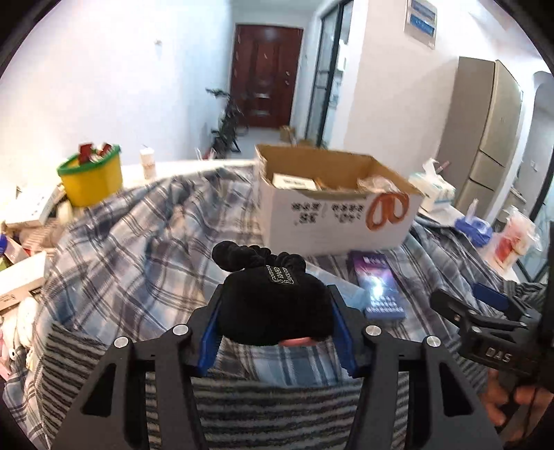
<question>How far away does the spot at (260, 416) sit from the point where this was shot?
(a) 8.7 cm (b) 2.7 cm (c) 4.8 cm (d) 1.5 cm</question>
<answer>(a) 8.7 cm</answer>
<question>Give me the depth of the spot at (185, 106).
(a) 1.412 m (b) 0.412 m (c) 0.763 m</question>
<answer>(a) 1.412 m</answer>
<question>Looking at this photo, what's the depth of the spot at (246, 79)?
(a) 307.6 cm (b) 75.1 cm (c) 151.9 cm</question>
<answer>(a) 307.6 cm</answer>
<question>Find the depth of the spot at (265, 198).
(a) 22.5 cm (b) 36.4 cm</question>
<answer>(a) 22.5 cm</answer>
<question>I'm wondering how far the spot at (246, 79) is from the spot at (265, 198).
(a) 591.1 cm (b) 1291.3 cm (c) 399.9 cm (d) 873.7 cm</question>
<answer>(c) 399.9 cm</answer>
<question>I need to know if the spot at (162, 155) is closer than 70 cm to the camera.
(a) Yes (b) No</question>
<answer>(b) No</answer>
